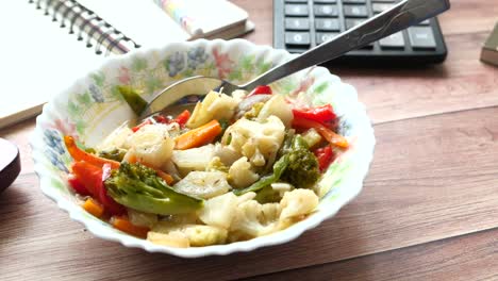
far object the white ceramic bowl vs the broccoli floret seen at (148, 192): The white ceramic bowl
which nearer the point at (344, 68) vs the point at (189, 199): The point at (189, 199)
the mixed vegetable dish depth from viewpoint: 45 cm
